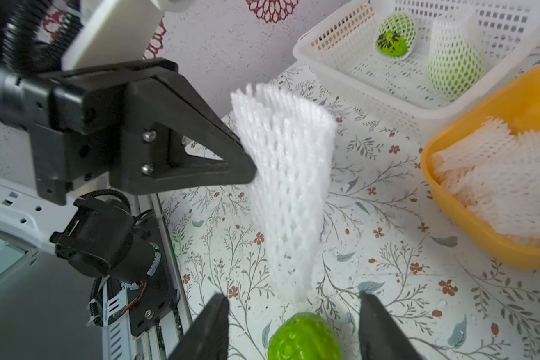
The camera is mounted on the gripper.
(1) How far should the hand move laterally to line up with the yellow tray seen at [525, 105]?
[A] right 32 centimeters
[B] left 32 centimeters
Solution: [A] right 32 centimeters
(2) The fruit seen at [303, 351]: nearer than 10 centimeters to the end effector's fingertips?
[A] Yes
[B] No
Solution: [B] No
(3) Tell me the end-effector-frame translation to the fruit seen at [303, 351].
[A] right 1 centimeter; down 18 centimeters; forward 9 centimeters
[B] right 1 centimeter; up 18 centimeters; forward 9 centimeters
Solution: [A] right 1 centimeter; down 18 centimeters; forward 9 centimeters
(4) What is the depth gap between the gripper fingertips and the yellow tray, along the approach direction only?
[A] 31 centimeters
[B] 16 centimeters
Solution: [A] 31 centimeters
